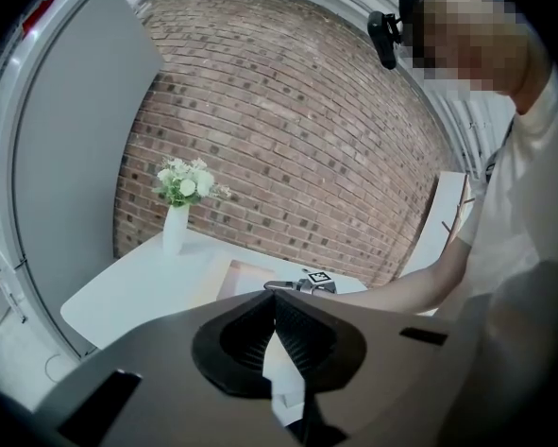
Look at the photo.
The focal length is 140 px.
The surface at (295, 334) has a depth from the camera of 0.080 m.
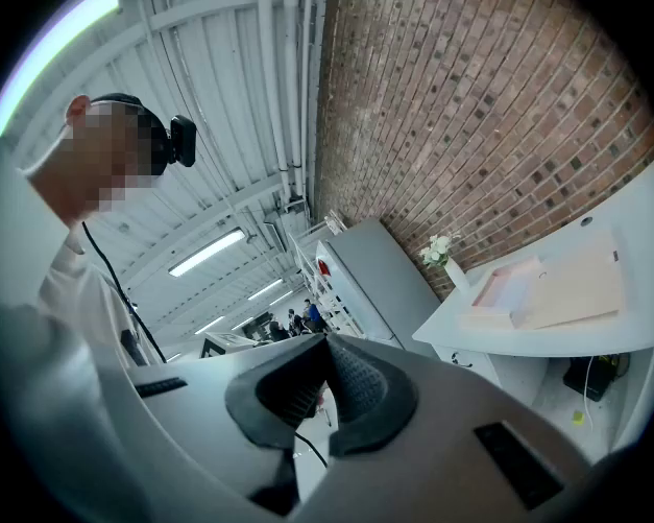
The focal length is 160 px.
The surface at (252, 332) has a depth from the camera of 4.075 m.
